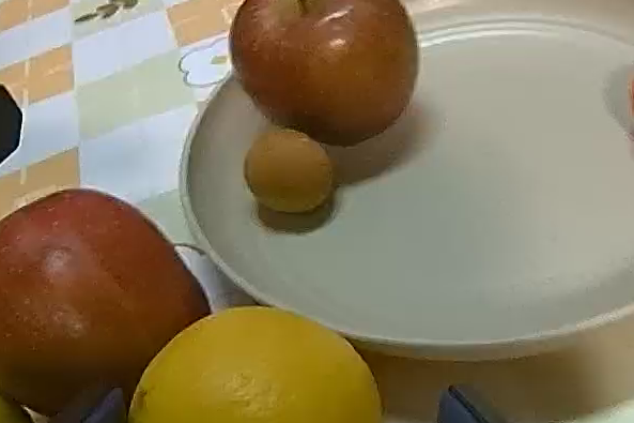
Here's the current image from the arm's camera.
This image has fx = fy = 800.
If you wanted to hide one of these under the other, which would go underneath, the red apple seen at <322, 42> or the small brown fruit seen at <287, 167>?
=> the small brown fruit
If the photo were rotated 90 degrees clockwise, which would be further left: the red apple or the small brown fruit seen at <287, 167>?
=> the small brown fruit
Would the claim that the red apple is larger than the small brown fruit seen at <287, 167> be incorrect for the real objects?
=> no
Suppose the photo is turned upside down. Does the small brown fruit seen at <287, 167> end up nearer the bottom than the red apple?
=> no
